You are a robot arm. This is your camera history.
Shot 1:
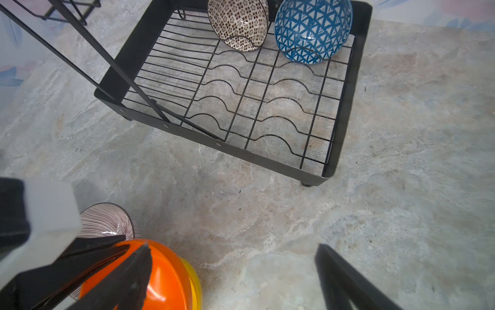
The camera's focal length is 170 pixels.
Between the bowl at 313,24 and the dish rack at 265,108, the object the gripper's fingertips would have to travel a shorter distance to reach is the dish rack.
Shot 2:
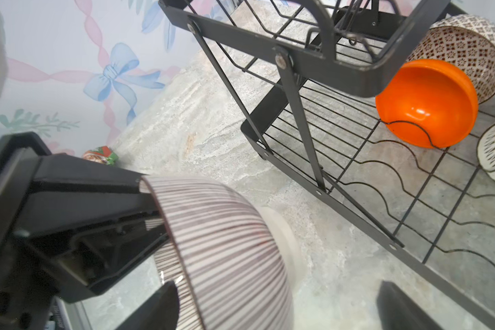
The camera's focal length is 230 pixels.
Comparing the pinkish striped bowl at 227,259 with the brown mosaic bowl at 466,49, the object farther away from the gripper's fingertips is the brown mosaic bowl.
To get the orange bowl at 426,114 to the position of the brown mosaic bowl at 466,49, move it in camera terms 10 mm to the right, 55 mm up and 52 mm back.
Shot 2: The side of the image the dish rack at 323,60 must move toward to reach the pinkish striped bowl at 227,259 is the left.
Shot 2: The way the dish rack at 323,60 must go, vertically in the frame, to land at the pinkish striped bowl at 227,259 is down.
